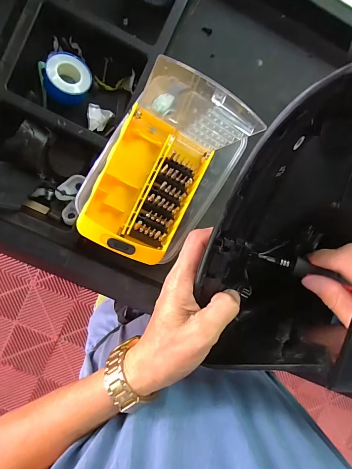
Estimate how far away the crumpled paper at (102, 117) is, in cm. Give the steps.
Opposite edges: (98, 105), (98, 132)
Real size: about 3.4 cm
Size in pixels = 132 - 105 = 27 px
Focal length: about 290 px
Distance from the camera = focal length * real size / size in pixels = 290 * 3.4 / 27 = 36.5 cm
